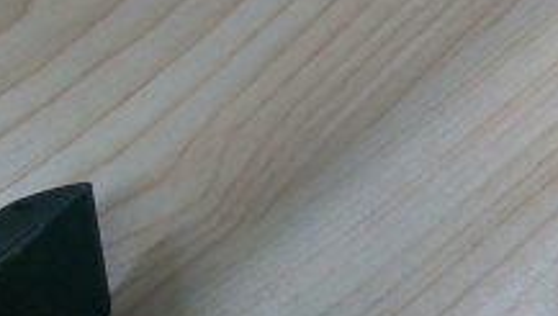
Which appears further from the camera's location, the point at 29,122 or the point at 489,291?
the point at 29,122

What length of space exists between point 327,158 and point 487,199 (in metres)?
0.031

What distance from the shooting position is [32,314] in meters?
0.067

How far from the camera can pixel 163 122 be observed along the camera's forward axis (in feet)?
0.375

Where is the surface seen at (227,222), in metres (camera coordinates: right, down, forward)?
(-0.009, 0.012, 0.103)

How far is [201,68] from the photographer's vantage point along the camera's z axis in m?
0.120

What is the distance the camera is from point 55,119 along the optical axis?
117 millimetres

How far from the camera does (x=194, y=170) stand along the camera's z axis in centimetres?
10.8

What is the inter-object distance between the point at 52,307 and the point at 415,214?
61mm

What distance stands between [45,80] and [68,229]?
57 millimetres

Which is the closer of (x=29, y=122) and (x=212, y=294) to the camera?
(x=212, y=294)

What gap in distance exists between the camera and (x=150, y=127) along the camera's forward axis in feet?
0.375

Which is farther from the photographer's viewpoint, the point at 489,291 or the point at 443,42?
the point at 443,42

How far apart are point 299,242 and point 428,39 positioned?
53 mm

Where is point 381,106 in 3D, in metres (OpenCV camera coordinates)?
(0.021, -0.010, 0.112)

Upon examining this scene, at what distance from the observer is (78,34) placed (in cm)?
12.7

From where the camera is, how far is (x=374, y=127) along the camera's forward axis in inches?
4.32

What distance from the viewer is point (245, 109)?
0.114 m

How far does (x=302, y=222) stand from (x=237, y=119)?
26 mm

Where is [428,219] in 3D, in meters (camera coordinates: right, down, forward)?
(0.027, 0.011, 0.099)

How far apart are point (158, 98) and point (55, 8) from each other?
36 millimetres
